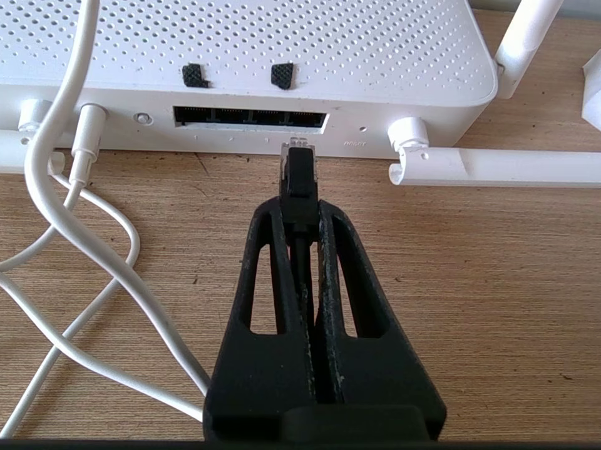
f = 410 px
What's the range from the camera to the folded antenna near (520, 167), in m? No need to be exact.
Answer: I'd say 0.15m.
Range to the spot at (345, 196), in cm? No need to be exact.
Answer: The depth is 17cm.
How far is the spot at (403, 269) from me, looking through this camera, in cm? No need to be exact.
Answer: Around 15cm.
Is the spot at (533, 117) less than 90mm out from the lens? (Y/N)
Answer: N
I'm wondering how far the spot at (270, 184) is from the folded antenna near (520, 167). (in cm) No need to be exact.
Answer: 9cm or so.
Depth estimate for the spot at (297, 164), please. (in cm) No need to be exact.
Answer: It's about 13cm away.
